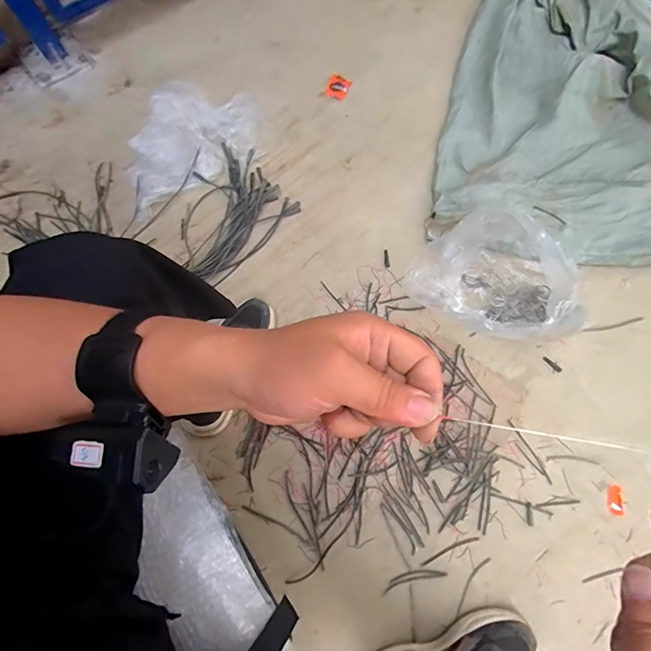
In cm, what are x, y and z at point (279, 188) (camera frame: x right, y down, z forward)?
(-9.8, -28.9, 88.6)

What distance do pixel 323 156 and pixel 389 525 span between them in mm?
759

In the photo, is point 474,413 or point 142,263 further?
point 474,413

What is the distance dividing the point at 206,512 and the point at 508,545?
0.514 meters

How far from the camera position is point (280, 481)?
2.430ft

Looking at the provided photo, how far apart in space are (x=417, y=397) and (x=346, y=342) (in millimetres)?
48

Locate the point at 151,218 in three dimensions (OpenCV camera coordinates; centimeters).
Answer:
(-36.2, -22.3, 87.3)

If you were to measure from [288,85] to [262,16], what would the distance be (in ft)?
0.782

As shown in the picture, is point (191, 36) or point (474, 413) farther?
point (191, 36)

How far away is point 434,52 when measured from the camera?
104.4 cm

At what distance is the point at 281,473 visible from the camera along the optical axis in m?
0.744

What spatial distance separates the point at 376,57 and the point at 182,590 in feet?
3.712

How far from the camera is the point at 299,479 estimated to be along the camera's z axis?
740 millimetres

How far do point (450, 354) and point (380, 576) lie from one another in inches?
15.90

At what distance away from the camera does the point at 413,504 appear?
0.730m

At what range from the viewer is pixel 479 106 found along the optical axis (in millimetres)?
961

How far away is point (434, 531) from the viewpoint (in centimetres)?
71.7

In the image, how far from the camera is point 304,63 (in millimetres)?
1008

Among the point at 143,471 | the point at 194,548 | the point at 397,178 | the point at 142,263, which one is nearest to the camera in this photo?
the point at 143,471

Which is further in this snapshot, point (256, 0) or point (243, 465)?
point (256, 0)

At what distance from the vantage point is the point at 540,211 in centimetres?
89.3

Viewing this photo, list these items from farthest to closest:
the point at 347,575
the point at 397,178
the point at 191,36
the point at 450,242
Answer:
the point at 191,36 > the point at 397,178 > the point at 450,242 > the point at 347,575

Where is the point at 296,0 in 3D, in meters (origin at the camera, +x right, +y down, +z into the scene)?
(-0.072, -0.817, 1.055)
